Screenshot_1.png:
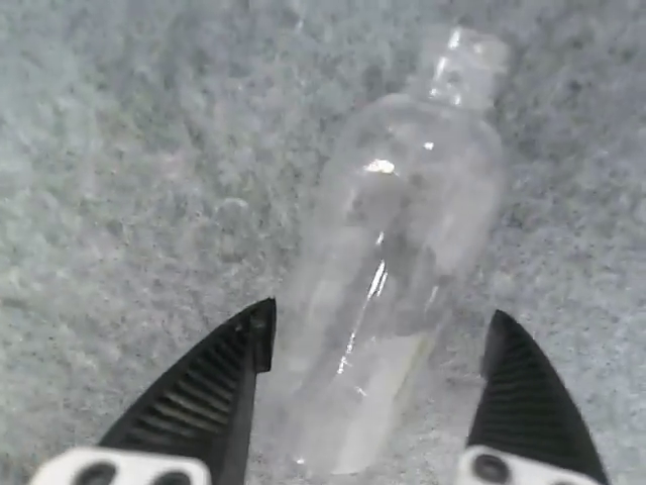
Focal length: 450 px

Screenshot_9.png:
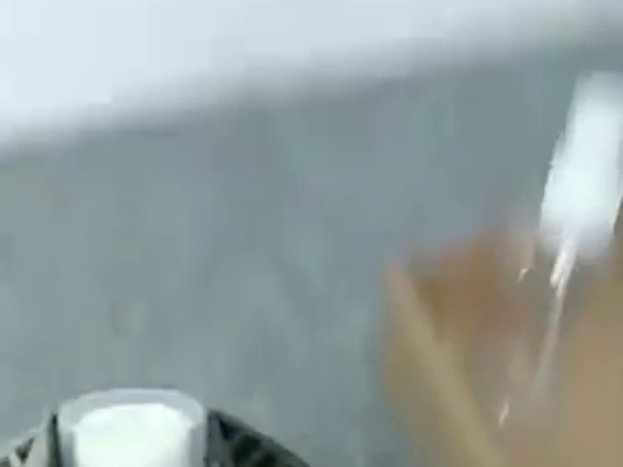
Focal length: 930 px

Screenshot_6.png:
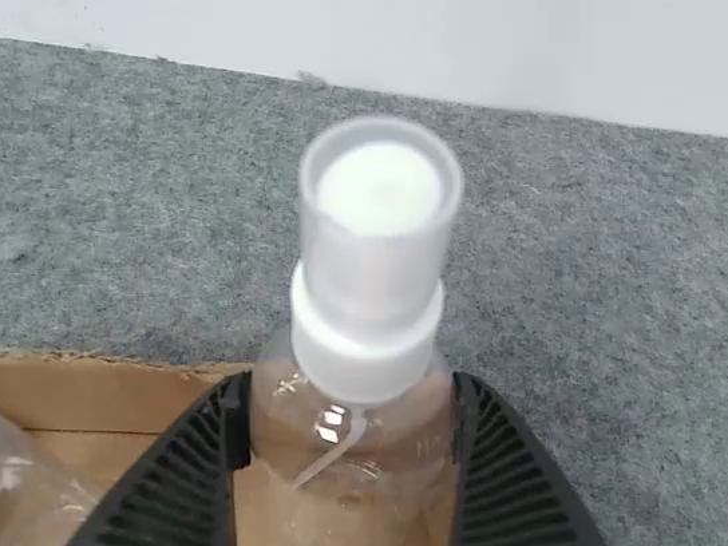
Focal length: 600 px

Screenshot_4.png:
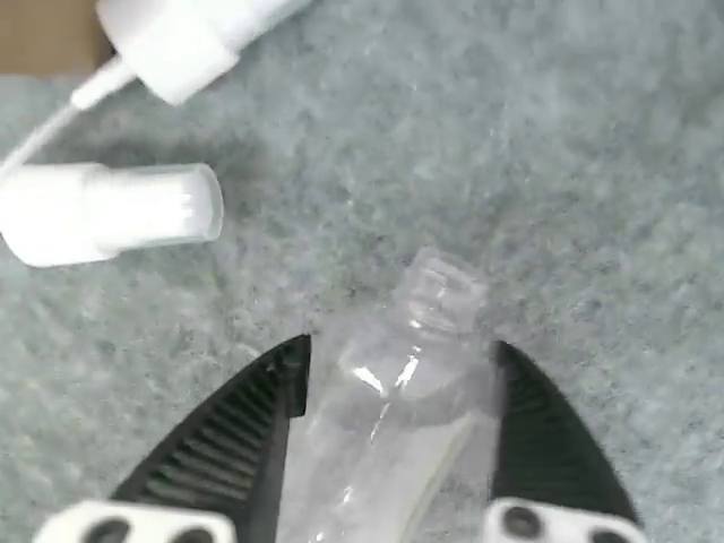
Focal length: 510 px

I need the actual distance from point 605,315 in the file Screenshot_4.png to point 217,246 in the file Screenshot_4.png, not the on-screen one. 10.8cm
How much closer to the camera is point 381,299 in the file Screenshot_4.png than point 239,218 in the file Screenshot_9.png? 33.6cm
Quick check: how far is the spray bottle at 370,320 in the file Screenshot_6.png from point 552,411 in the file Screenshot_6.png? 15.5cm
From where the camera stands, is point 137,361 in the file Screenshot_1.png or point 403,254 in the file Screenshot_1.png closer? point 403,254 in the file Screenshot_1.png
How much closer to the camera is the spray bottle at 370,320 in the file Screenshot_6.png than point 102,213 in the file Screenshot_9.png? 39.3cm
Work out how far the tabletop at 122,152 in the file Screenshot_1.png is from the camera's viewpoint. 13.1cm
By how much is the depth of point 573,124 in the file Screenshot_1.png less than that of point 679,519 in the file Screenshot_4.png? 4.5cm
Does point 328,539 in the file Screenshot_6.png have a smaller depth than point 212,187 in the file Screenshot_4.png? no
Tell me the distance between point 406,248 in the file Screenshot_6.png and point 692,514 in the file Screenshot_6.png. 18.6cm
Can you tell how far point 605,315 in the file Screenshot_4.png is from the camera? 14.4cm
